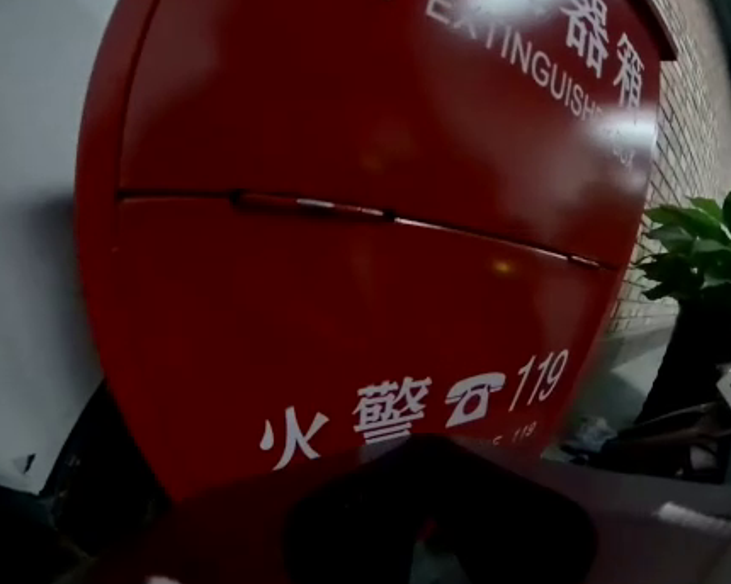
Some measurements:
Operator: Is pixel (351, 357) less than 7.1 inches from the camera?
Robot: yes
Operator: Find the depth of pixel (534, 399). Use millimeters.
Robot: 170 millimeters
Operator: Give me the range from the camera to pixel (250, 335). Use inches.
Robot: 4 inches
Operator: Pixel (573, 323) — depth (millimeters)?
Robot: 151 millimeters
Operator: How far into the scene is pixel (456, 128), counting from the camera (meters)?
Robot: 0.08 meters
